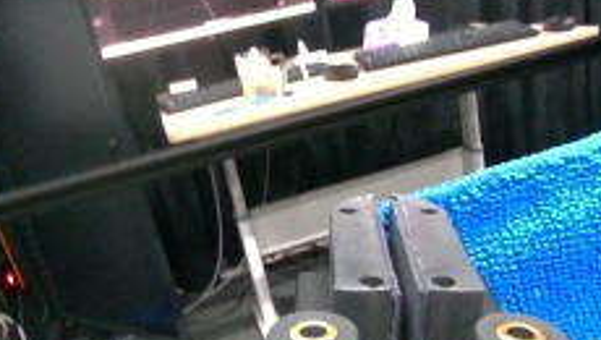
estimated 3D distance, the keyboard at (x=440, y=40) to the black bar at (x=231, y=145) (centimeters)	68
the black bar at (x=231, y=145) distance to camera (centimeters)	97
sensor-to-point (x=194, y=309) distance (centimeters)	191
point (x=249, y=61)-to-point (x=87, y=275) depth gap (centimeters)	44
